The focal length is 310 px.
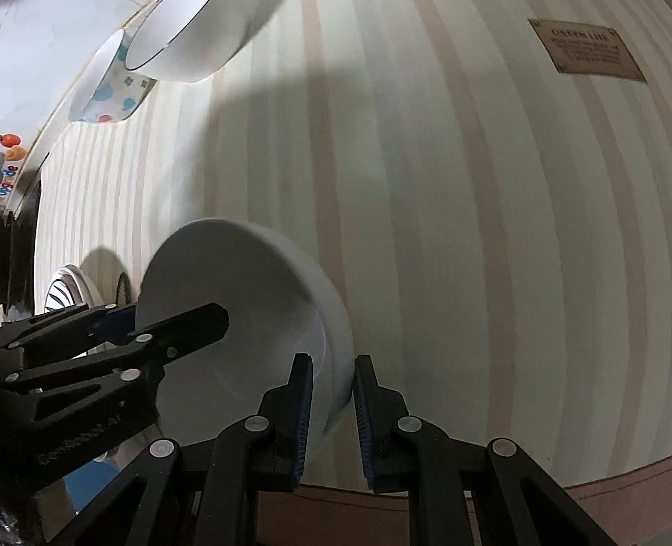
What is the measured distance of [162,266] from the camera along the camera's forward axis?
136mm

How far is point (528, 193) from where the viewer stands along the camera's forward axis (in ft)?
0.412

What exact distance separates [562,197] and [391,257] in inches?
3.65

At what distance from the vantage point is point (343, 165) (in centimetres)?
16.1

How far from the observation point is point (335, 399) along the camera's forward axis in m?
0.103

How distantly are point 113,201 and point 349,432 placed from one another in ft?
0.981

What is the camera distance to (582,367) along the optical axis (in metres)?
0.111

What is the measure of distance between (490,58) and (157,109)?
280mm

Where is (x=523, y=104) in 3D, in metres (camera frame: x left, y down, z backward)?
(-0.098, -0.089, -0.125)

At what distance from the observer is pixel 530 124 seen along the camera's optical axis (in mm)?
124

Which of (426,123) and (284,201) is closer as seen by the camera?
(426,123)

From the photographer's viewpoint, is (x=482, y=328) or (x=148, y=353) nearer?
(x=148, y=353)

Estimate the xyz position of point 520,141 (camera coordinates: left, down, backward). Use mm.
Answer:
(-92, -66, -127)

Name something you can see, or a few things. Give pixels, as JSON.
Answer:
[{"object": "brown label", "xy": [585, 49]}]

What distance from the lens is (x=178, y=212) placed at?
0.687 ft

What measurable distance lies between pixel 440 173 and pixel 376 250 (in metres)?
0.050

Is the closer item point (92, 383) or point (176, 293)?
point (92, 383)

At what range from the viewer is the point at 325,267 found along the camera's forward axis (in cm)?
16.3
